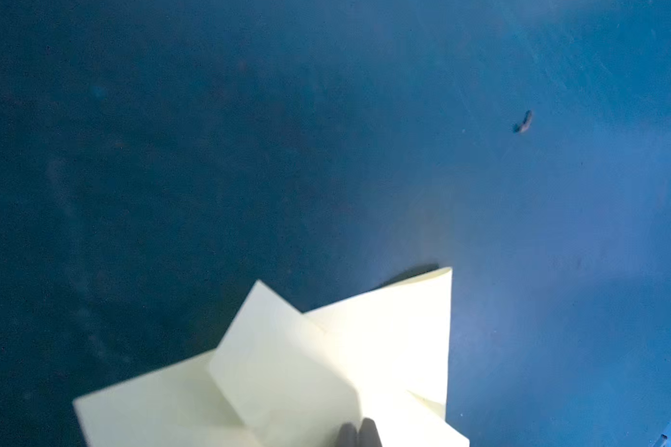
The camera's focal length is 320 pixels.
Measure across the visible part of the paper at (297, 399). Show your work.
Physical size ≈ 10.4 cm
Edge pixels: (78, 414), (445, 389)
Size in the image = √((445 - 78)² + (414 - 389)²) = 368 px
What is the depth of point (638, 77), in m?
0.17
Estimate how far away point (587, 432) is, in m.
0.23
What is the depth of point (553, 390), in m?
0.18
